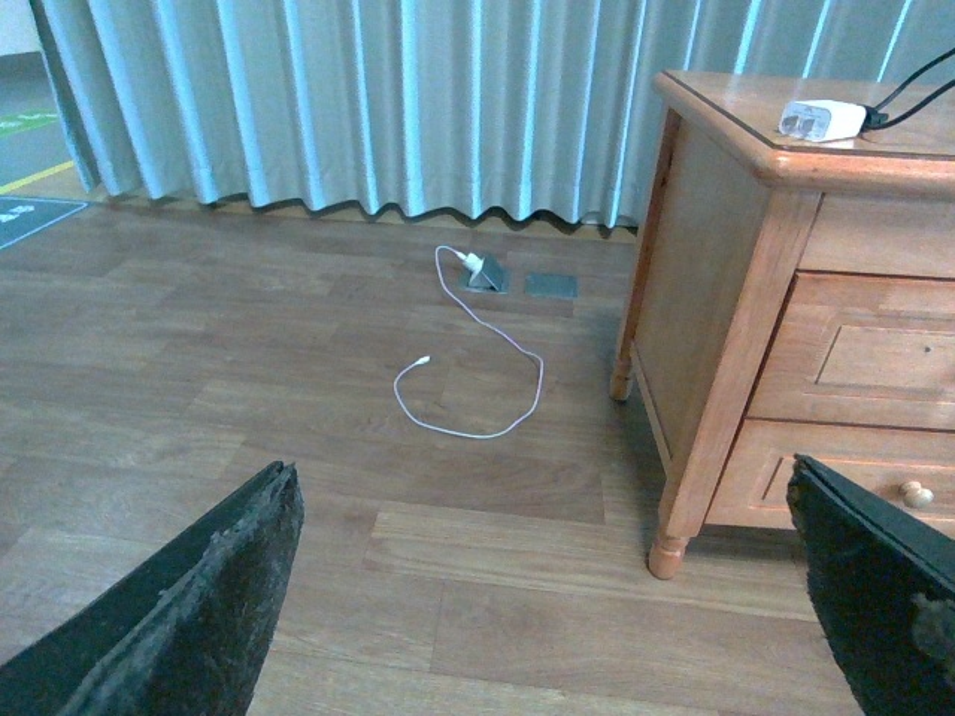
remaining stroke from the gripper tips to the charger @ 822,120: 0.374 m.
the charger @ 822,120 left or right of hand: Right.
